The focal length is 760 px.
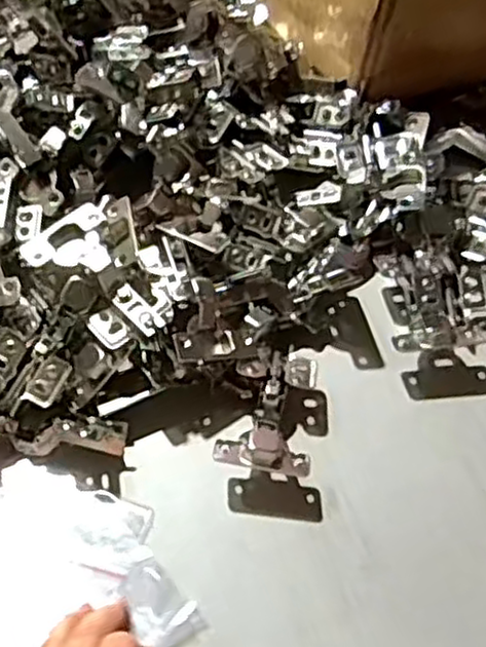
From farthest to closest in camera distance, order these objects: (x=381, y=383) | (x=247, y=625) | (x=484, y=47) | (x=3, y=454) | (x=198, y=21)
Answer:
(x=484, y=47)
(x=198, y=21)
(x=381, y=383)
(x=3, y=454)
(x=247, y=625)

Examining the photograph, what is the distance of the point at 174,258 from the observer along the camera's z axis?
551 millimetres

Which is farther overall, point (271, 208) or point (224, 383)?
point (271, 208)

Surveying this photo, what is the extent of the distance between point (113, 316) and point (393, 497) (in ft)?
0.719

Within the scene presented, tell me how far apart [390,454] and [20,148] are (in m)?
0.348

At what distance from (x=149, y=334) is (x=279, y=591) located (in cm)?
18.0

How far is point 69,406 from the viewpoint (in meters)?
0.502

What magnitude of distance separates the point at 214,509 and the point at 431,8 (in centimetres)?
50.7

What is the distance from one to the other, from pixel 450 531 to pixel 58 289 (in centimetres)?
30.3

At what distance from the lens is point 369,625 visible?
447 mm

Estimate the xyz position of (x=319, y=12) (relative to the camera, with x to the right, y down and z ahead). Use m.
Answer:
(0.065, -0.271, 0.695)

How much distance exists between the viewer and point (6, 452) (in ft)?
1.620

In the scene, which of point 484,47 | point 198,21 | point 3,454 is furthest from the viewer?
point 484,47

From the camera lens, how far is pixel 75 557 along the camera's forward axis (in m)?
0.460

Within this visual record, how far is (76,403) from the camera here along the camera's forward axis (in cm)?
50.2

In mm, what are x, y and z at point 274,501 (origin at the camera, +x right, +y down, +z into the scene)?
(21, 117, 489)

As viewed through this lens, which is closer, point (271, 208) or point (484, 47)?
point (271, 208)

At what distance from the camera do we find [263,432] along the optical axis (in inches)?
19.00

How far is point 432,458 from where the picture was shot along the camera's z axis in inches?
20.14

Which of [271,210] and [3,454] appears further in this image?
[271,210]

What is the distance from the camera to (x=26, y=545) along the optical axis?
1.525 ft

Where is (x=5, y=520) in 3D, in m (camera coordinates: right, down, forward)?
(-0.155, 0.128, 0.475)

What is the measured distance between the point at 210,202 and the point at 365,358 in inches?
6.54
